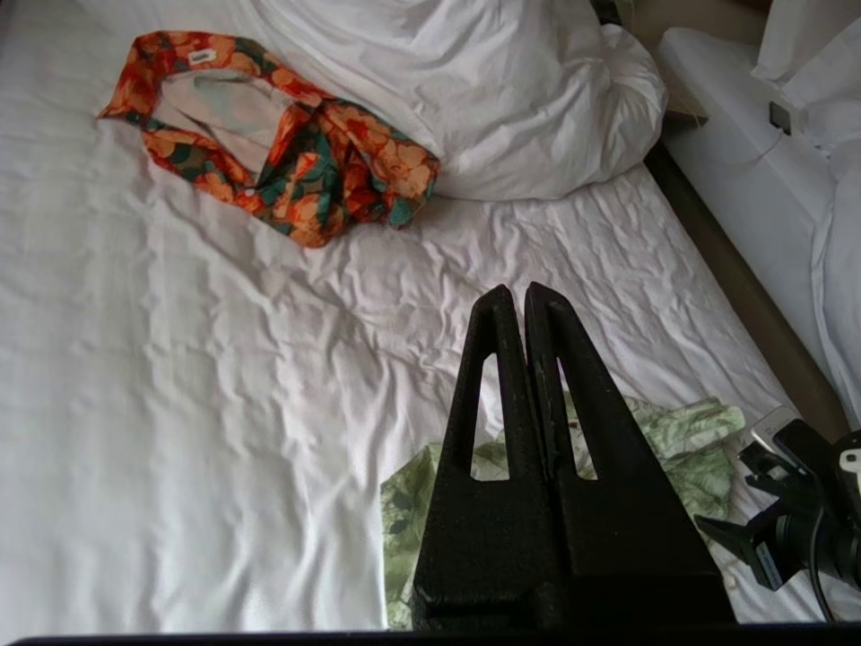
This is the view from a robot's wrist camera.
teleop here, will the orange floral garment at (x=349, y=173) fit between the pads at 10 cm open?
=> No.
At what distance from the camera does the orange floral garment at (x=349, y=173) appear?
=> 78 cm.
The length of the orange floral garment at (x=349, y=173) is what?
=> 45 cm.
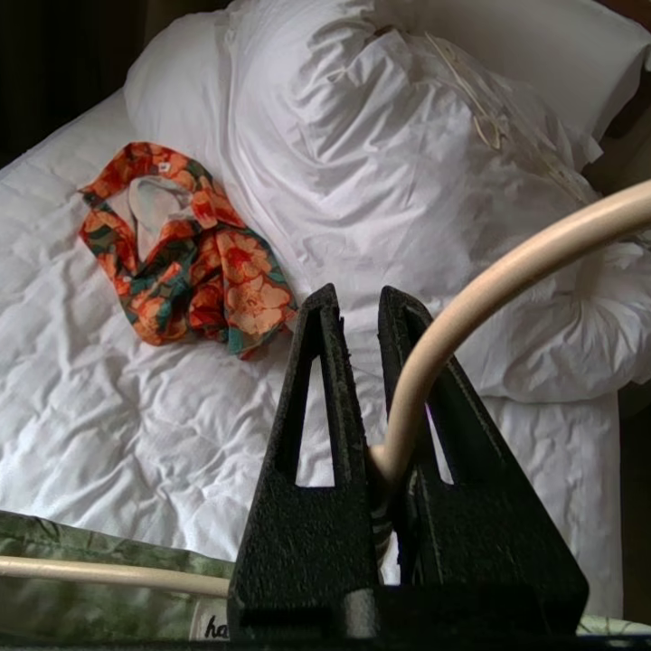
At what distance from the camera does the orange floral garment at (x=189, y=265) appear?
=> 84 cm.
